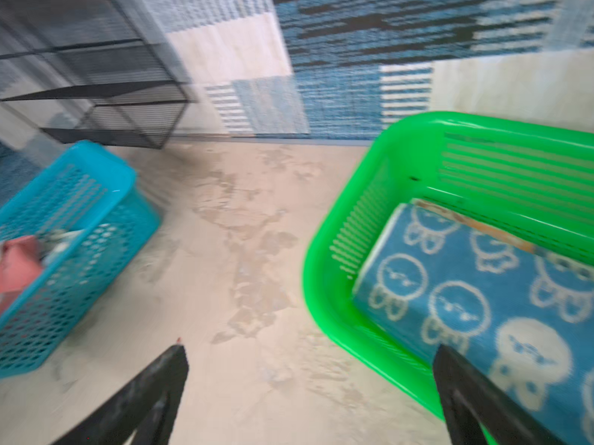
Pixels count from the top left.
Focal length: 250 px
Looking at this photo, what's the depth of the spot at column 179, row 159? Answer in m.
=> The spot at column 179, row 159 sits about 0.579 m away.
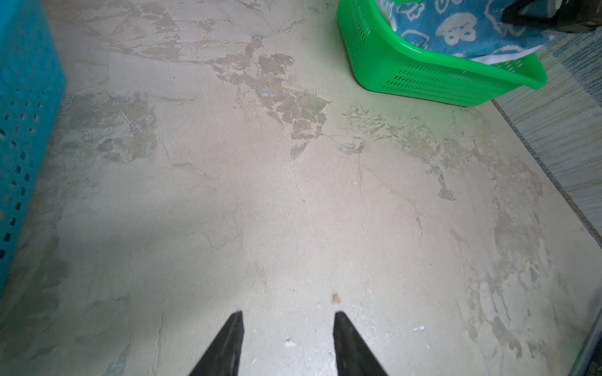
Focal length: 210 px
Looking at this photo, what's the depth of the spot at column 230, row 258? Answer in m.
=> The spot at column 230, row 258 sits about 0.202 m away.
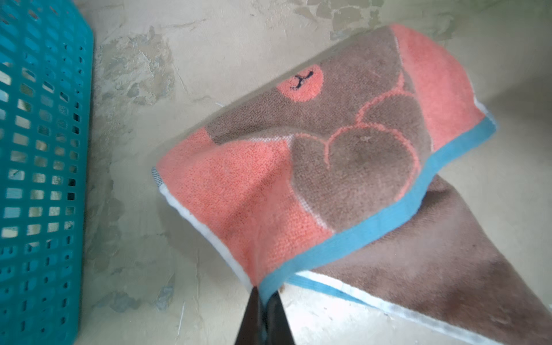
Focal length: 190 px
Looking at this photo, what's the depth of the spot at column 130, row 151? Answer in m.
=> The spot at column 130, row 151 sits about 0.181 m away.
